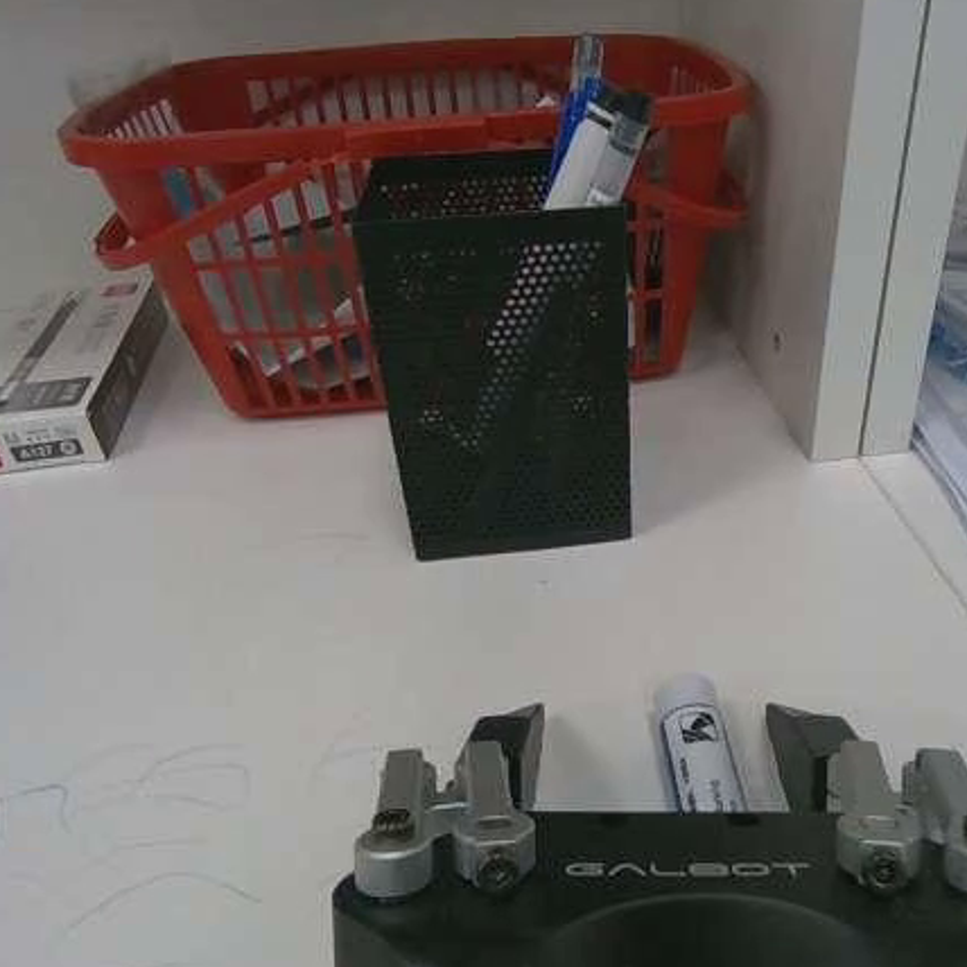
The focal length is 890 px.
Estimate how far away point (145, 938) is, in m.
0.188
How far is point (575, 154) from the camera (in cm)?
23.5
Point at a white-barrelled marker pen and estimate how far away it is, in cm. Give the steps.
Location: (694, 746)
Endpoints: (663, 755), (729, 739)
Size in the image = sqrt((729 - 663)^2 + (755 - 739)^2) = 68 px
Real size: about 1.6 cm
Distance from the camera = focal length * real size / size in the image = 890 * 1.6 / 68 = 20.9 cm
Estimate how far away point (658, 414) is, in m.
0.362
